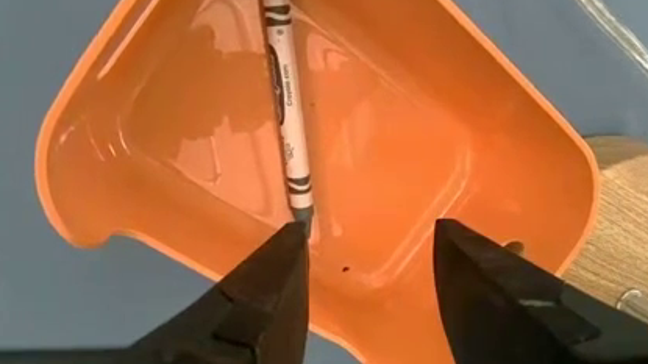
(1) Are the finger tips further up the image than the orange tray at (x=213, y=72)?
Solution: No.
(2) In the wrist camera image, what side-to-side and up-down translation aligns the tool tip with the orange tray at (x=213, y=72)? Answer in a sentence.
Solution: Go 4.8 centimeters to the left and 2.5 centimeters up.
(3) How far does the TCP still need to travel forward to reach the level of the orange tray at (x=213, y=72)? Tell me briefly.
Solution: 7.8 centimeters forward.
